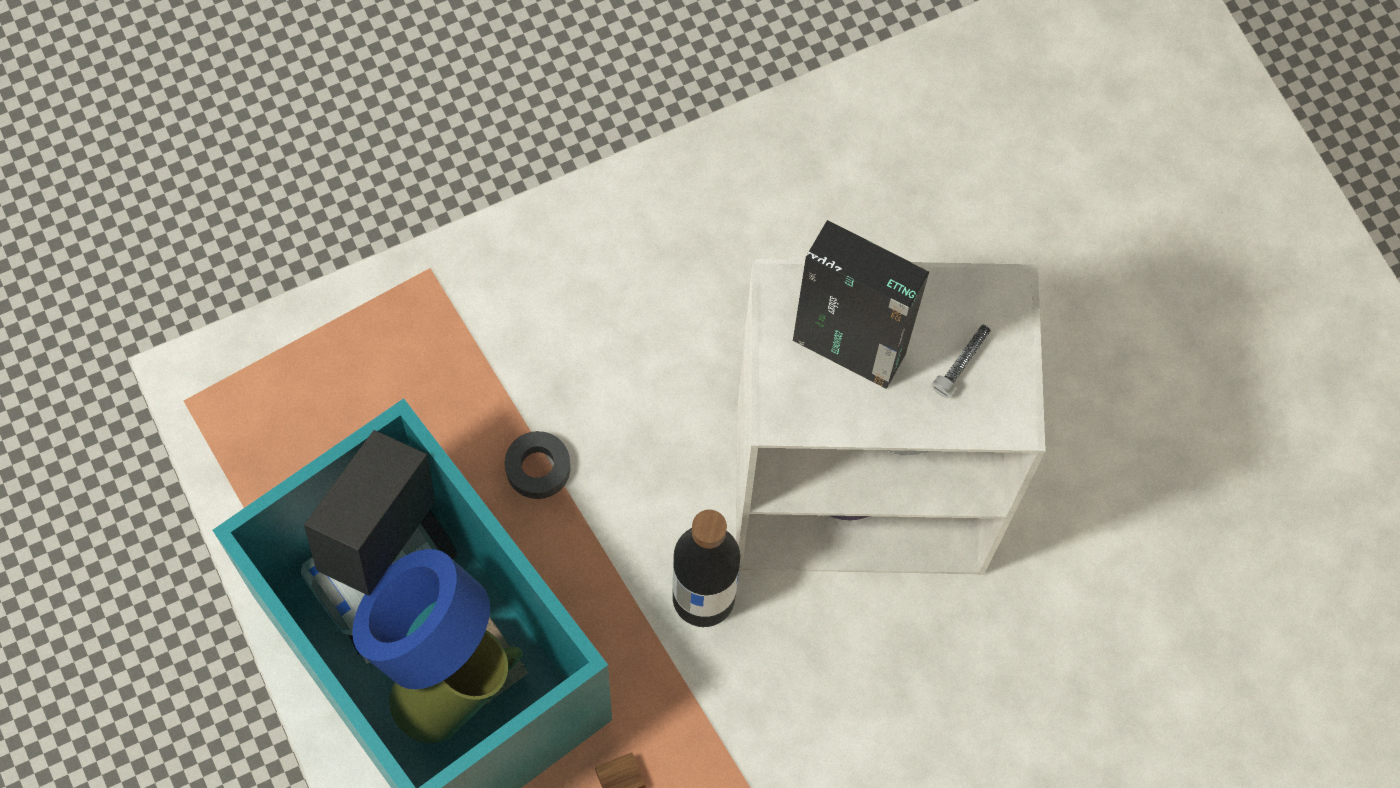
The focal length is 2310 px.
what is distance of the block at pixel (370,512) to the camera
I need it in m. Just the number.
1.96
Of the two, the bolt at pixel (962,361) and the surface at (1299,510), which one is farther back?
surface at (1299,510)
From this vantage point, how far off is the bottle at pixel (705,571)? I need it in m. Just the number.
2.04
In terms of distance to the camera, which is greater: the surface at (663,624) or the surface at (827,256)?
surface at (663,624)
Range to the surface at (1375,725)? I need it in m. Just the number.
2.17
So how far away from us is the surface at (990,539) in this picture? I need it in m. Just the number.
2.13
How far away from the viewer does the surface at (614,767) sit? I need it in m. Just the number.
2.12
